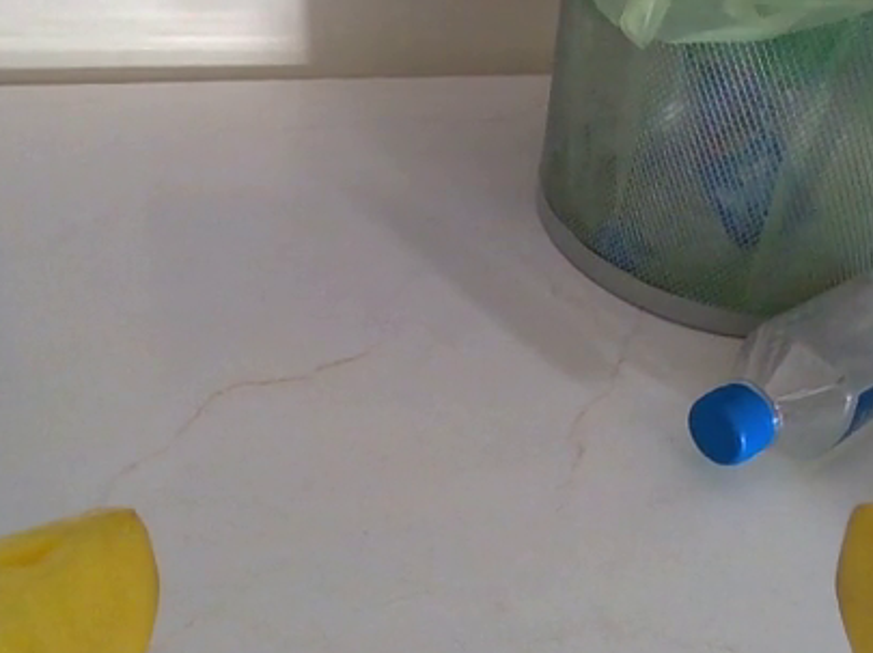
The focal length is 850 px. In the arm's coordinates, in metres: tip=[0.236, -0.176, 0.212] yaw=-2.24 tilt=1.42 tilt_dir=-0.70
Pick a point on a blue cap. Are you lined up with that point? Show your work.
Blue cap: pixel (731, 421)
Spot straight below the gripper: below the image
Offset right in the image ≈ 0.120 m
Offset up in the image ≈ 0.177 m
Image right, in the arm's axes = (cos(yaw), sin(yaw)) = (cos(-2.24), sin(-2.24)) = (-0.620, -0.784)
Image up, in the arm's axes = (-sin(yaw), cos(yaw)) = (0.784, -0.620)
Move = offset right × image right + offset up × image up = 0.120 × (-0.620, -0.784) + 0.177 × (0.784, -0.620) = (0.064, -0.204) m
Target = tip + move = (0.236, -0.176) + (0.064, -0.204) = (0.300, -0.380) m
Distance to move = √(0.064² + (-0.204)²) = 0.214 m
Lined up (within 0.02 m)? 0.214 ≥ 0.02, so no
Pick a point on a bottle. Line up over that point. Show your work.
Bottle: pixel (822, 367)
Spot straight below the gripper: below the image
Offset right in the image ≈ 0.165 m
Offset up in the image ≈ 0.206 m
Image right, in the arm's axes = (cos(yaw), sin(yaw)) = (cos(-2.24), sin(-2.24)) = (-0.620, -0.784)
Image up, in the arm's axes = (-sin(yaw), cos(yaw)) = (0.784, -0.620)
Move = offset right × image right + offset up × image up = 0.165 × (-0.620, -0.784) + 0.206 × (0.784, -0.620) = (0.059, -0.257) m
Target = tip + move = (0.236, -0.176) + (0.059, -0.257) = (0.295, -0.433) m
Distance to move = √(0.059² + (-0.257)²) = 0.264 m
Lined up before moving (within 0.02 m)? 0.264 ≥ 0.02, so no
